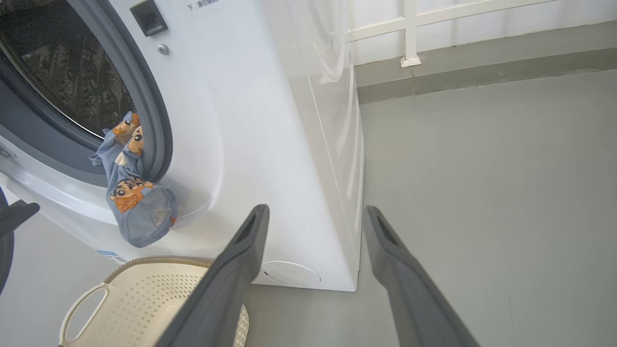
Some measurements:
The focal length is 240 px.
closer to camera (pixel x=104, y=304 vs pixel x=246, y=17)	Pixel x=246, y=17.
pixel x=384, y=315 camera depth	386 mm.
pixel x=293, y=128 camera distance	189 mm.
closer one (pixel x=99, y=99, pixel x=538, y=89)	Pixel x=99, y=99.
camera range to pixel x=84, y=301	403 mm.
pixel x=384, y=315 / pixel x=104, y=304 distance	515 mm.
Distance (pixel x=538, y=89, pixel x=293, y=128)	875 mm.
